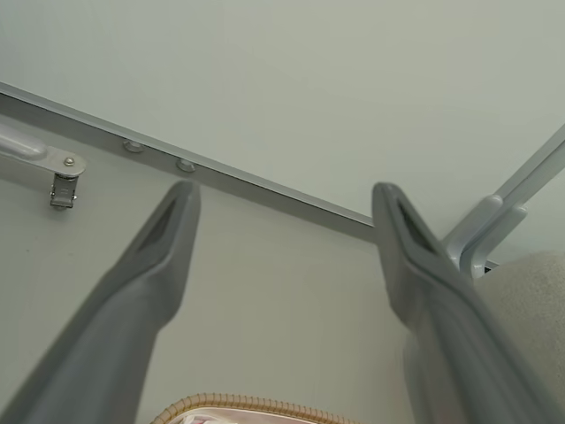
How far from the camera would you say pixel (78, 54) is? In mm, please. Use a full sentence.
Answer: The z-distance from the camera to pixel (78, 54) is 599 mm.
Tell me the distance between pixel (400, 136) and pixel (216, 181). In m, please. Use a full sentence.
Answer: Pixel (400, 136) and pixel (216, 181) are 0.349 m apart.
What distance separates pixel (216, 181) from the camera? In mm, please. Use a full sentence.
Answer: From the lens, pixel (216, 181) is about 829 mm away.
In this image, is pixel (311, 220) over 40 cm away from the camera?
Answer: Yes.
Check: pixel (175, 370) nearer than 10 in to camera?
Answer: No.
